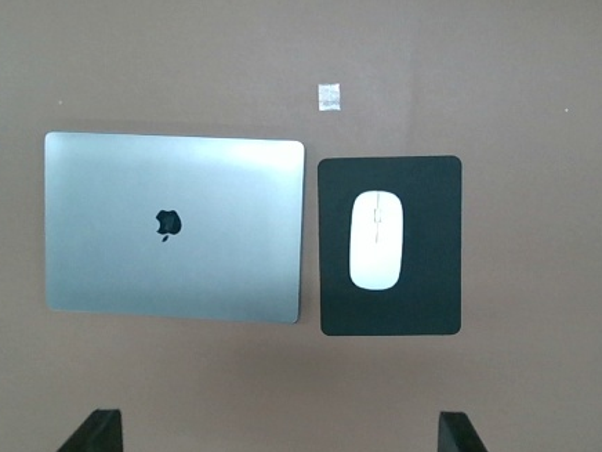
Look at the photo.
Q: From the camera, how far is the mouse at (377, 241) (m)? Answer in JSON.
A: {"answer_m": 0.617}
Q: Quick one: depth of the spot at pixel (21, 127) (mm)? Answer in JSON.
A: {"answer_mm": 639}
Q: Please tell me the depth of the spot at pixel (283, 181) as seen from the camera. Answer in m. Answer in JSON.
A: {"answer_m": 0.610}
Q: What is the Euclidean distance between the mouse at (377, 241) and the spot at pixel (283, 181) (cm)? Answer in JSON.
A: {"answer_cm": 12.8}
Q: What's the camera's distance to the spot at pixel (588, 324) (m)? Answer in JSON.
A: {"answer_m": 0.607}
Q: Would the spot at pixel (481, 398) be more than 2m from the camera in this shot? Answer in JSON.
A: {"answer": false}
